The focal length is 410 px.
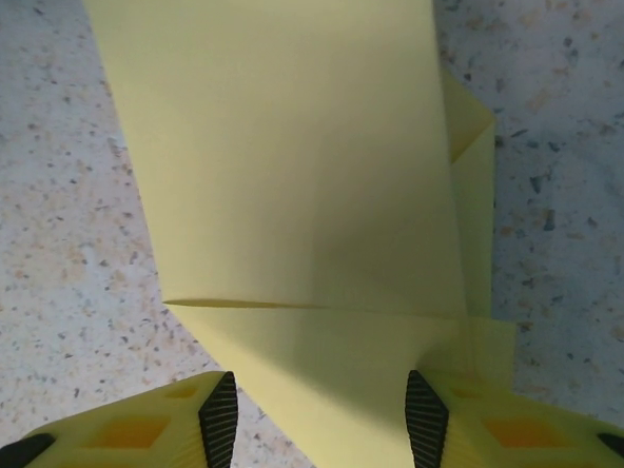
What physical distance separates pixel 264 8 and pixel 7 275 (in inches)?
5.51

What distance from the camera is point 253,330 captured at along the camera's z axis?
0.383 ft

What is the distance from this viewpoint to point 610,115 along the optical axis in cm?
8.4

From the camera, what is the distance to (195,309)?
0.127 meters

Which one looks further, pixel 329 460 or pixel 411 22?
pixel 329 460

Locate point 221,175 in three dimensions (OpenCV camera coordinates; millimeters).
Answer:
(-25, -16, 115)

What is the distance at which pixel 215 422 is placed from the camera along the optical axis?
0.077m

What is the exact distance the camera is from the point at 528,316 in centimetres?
9.4

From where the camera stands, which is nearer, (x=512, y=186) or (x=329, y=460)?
(x=512, y=186)

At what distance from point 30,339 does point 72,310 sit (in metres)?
0.029

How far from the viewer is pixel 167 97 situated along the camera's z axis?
0.119m

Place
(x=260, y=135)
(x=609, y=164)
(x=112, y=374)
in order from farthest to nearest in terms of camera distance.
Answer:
(x=112, y=374)
(x=260, y=135)
(x=609, y=164)

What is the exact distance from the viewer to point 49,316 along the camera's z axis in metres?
0.153

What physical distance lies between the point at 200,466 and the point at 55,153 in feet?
0.397

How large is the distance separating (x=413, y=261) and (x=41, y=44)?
0.459 ft

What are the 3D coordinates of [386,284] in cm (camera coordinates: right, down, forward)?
(1.8, 1.2, 10.0)

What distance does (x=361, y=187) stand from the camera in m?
0.099

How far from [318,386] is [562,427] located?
6.1cm

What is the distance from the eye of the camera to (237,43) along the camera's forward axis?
10.7 centimetres

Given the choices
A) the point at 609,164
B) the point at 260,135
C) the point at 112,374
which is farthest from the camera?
the point at 112,374

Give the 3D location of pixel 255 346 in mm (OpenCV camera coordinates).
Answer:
(-16, 32, 117)

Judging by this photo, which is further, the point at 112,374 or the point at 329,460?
the point at 112,374

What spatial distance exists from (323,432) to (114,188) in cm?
9.9
